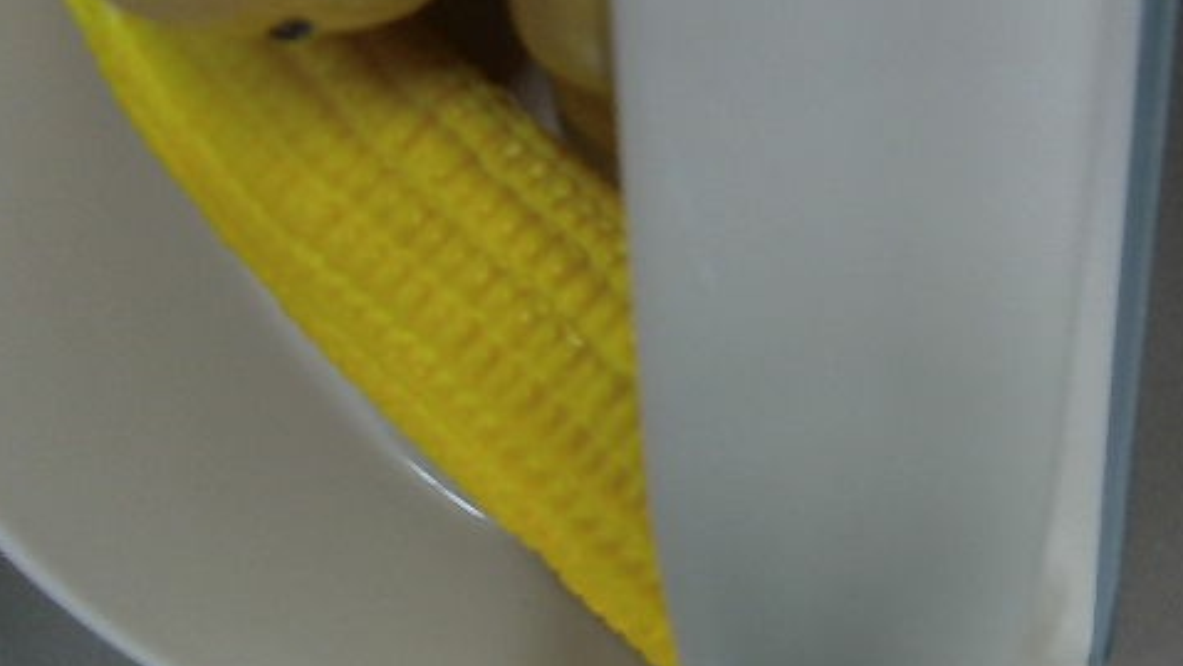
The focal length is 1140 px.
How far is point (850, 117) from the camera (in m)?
0.093
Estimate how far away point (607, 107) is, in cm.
13.9
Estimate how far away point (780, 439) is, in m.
0.102
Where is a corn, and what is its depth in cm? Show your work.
Pixel: (414, 221)
Opposite edges: (321, 347), (538, 130)
Span in pixels = √((538 - 321)² + (347 - 130)²) = 307 px
Real span ≈ 4.3 cm
Distance from the camera = focal length · real span / span in pixels = 1140 · 4.3 / 307 = 16.0 cm
